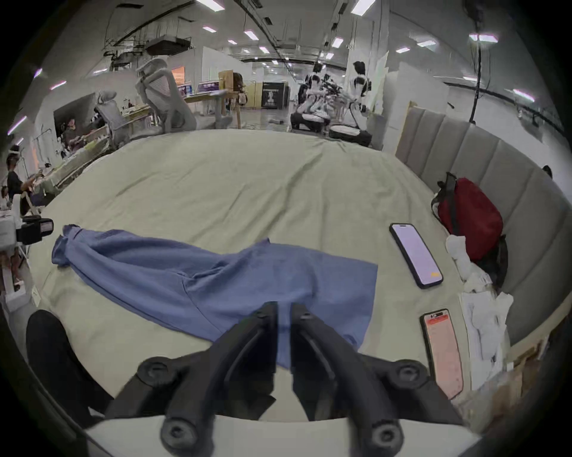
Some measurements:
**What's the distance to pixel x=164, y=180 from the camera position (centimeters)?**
38.7 centimeters

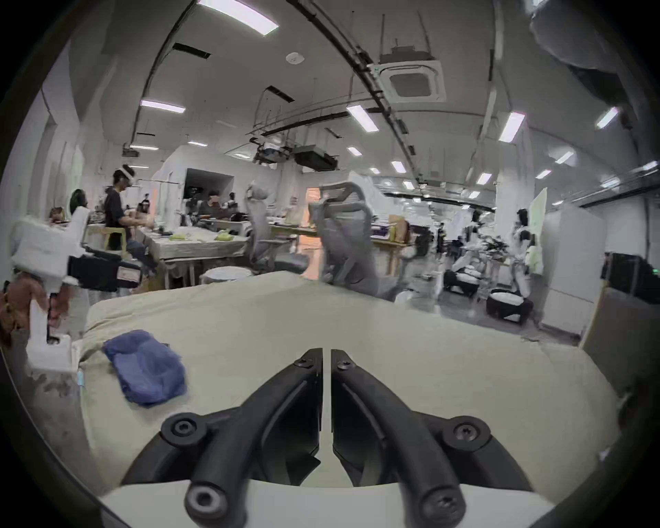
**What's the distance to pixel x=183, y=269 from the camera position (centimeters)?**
136.9 centimeters

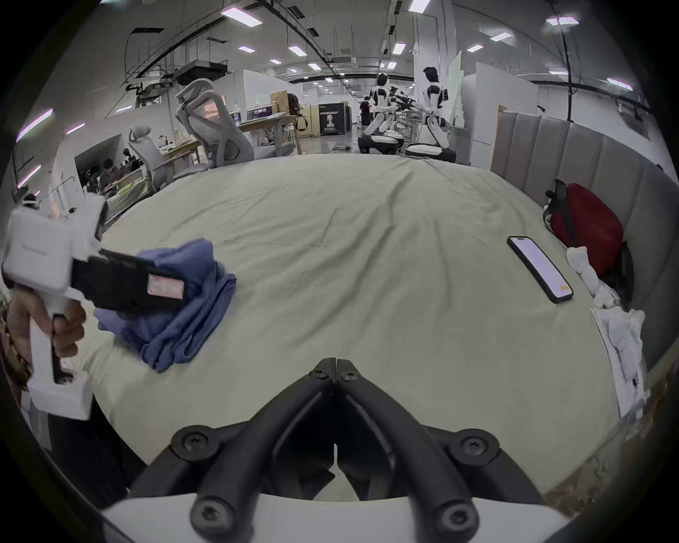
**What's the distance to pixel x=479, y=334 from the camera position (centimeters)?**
17.1 centimeters

